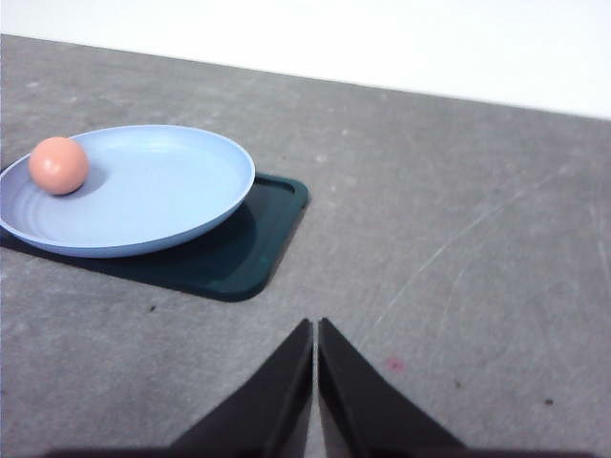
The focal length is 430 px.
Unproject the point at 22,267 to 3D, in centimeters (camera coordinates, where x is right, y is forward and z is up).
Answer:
(-20.5, 30.6, -2.8)

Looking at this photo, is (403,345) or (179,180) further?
(179,180)

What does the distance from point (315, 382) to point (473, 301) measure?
6.22 inches

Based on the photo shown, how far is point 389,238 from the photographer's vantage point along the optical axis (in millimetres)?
373

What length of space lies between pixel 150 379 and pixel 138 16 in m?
0.671

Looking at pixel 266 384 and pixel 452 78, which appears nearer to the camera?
pixel 266 384

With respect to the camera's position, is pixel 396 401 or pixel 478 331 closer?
pixel 396 401

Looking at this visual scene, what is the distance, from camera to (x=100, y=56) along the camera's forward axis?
2.341 ft

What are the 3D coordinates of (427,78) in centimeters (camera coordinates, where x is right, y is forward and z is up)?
(18.0, 68.8, 23.7)

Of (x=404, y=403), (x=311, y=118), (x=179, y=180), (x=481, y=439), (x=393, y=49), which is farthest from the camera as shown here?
(x=393, y=49)

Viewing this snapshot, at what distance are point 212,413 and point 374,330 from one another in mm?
223

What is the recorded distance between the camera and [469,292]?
1.070ft

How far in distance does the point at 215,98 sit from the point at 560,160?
45.9 centimetres

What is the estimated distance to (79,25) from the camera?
0.743 m

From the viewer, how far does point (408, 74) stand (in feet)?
2.265

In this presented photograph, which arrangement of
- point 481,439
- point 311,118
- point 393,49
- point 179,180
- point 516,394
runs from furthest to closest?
1. point 393,49
2. point 311,118
3. point 179,180
4. point 516,394
5. point 481,439

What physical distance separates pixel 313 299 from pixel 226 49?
1.838 feet

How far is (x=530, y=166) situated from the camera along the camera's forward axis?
514 millimetres

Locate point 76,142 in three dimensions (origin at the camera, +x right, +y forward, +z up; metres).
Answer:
(-0.203, 0.372, 0.073)

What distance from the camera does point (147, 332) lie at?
10.61 inches

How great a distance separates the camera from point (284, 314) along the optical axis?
292 mm

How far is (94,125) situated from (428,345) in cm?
44.2

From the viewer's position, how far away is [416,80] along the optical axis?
0.693m
